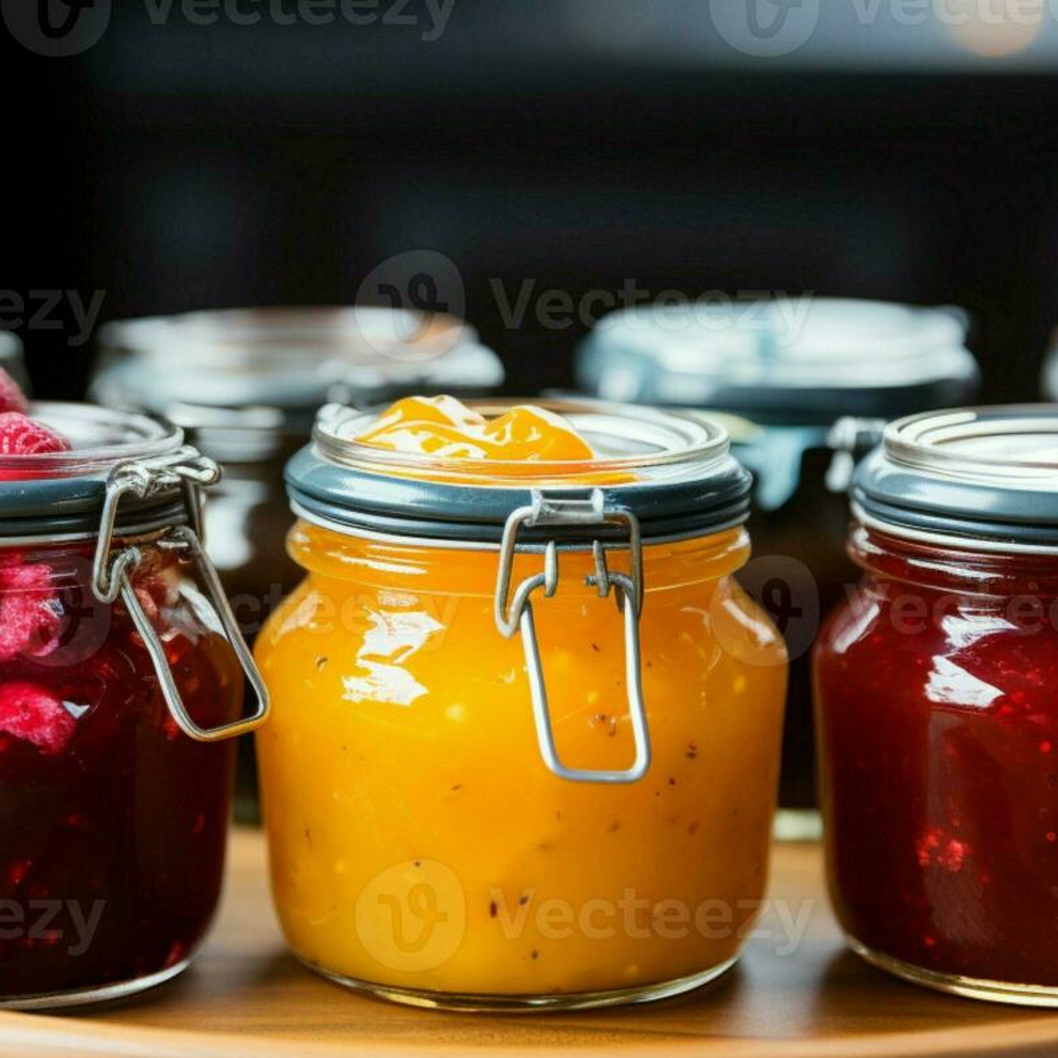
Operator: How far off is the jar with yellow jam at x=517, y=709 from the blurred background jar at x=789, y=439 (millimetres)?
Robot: Approximately 143 millimetres.
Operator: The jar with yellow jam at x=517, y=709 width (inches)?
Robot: It's about 3.7 inches across.
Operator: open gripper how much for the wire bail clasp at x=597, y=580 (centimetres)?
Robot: Around 2.6 centimetres across.
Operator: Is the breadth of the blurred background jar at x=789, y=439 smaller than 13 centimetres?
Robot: Yes
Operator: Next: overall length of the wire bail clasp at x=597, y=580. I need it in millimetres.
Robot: around 51 millimetres
